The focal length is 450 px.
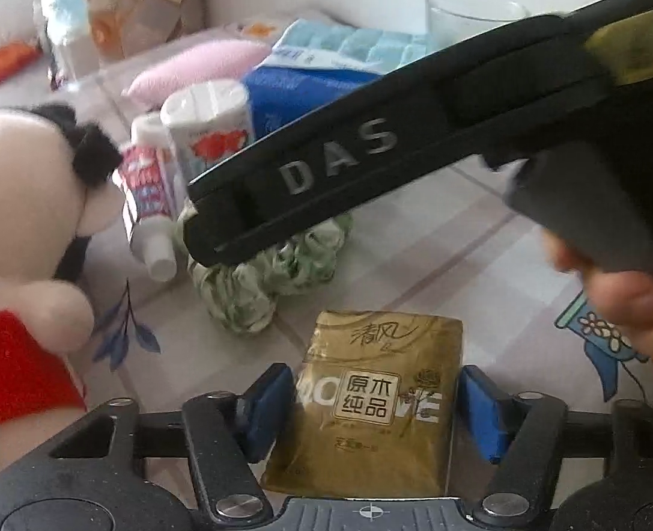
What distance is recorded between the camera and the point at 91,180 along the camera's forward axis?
0.181 metres

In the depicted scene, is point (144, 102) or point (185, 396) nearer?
point (185, 396)

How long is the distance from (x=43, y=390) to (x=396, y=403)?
0.366ft

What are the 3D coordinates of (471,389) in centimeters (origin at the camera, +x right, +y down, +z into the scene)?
(3.9, 3.4, 11.7)

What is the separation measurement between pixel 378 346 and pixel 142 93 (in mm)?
286

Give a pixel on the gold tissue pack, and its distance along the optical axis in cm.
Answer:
[372, 406], 11.9 cm

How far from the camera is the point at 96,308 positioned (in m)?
0.201

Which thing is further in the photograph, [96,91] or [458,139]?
[96,91]

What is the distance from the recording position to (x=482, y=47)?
70 millimetres

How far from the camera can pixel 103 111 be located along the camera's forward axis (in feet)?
1.097

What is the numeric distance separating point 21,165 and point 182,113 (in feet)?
0.286

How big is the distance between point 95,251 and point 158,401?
0.104 m

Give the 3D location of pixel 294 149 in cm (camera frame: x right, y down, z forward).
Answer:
(-0.6, -2.2, 8.6)

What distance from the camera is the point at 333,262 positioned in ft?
0.638

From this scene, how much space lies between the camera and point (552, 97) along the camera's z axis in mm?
69

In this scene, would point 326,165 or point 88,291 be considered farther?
point 88,291

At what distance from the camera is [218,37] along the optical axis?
41.1cm

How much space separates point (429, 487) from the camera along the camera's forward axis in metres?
0.104
